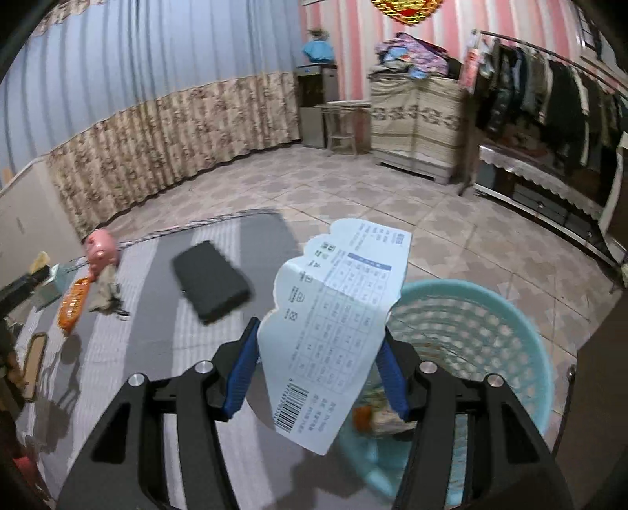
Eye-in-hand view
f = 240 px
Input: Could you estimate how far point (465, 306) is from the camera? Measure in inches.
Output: 10.3 inches.
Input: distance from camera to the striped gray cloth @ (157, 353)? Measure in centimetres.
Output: 23.0 centimetres.
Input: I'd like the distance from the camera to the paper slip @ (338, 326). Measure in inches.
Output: 4.0 inches.
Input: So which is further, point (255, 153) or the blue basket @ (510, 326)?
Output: Point (255, 153).
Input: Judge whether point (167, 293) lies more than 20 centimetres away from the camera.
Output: Yes.
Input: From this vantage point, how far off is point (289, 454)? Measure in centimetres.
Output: 15.1 centimetres.
